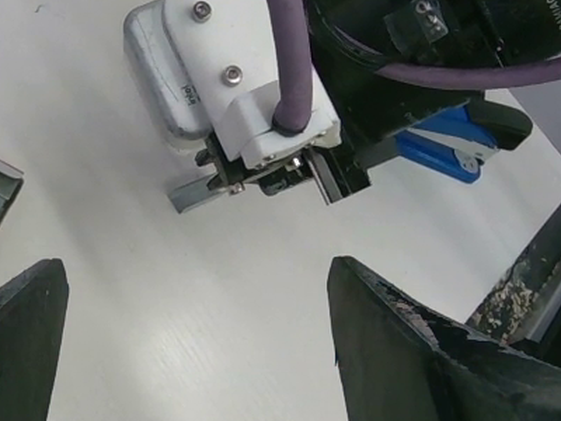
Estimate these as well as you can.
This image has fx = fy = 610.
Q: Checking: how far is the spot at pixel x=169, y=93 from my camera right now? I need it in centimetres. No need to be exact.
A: 16 cm
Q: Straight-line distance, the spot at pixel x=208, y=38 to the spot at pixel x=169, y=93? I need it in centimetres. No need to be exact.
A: 2 cm
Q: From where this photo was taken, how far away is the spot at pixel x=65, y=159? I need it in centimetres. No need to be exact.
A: 30 cm
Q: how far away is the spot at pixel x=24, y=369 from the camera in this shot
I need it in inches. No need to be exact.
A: 4 in
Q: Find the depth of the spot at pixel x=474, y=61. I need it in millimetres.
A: 218 mm
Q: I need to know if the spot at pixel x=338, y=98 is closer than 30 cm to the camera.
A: Yes
